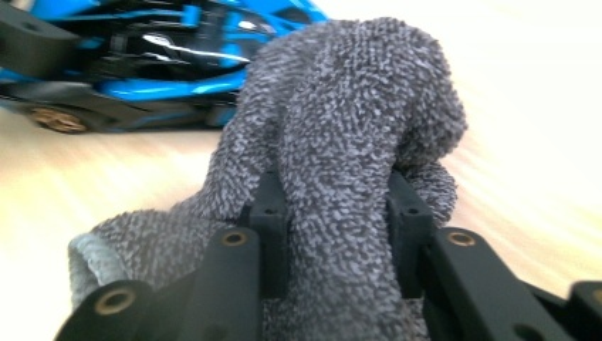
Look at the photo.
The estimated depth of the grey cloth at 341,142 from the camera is 72 mm.
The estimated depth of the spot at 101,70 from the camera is 115 mm.
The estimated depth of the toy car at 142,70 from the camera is 115 mm.
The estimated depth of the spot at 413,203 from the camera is 72 mm.
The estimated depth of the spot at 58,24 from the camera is 120 mm.
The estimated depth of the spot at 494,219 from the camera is 116 mm.
